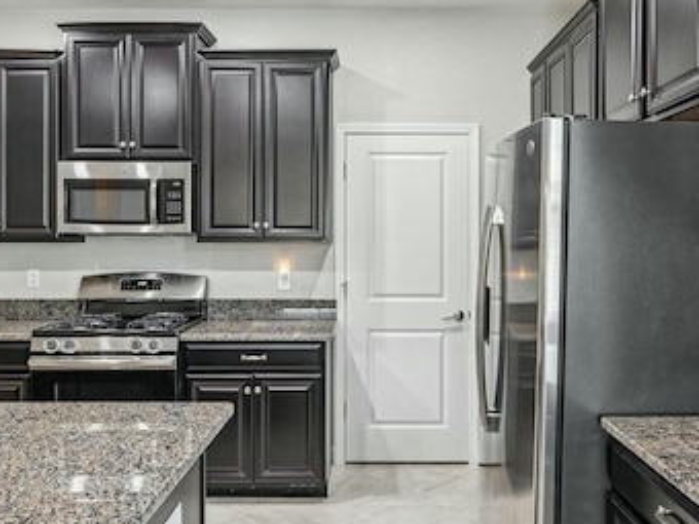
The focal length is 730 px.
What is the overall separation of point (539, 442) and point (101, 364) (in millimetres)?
2604

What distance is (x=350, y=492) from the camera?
4.15 metres

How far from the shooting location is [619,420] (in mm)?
2041

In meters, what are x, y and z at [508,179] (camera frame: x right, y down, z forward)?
(0.55, -0.28, 2.46)

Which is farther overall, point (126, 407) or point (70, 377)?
point (70, 377)

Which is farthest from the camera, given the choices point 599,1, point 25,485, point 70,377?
point 70,377

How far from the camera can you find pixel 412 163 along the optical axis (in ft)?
14.8

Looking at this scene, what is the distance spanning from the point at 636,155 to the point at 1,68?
371cm

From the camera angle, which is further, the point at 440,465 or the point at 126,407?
the point at 440,465

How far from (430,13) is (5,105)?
2.53 metres

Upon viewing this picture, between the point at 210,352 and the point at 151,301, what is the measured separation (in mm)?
772

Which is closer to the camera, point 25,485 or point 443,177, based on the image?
point 25,485

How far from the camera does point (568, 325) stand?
2071 mm

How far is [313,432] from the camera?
13.1ft

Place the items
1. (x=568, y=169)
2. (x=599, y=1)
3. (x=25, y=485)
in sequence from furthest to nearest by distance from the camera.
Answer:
(x=599, y=1)
(x=568, y=169)
(x=25, y=485)

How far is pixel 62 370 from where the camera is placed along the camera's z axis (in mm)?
4009

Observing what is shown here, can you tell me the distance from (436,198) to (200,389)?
5.82ft

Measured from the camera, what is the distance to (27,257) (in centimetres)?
475

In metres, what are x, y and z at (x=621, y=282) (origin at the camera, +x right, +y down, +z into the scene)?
(0.80, 0.06, 2.06)

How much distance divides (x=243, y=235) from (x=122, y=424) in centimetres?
223

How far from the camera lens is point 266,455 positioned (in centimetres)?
402

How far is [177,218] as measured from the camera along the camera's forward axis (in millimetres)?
4273

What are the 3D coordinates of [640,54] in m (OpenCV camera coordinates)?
(1.01, -0.72, 2.40)
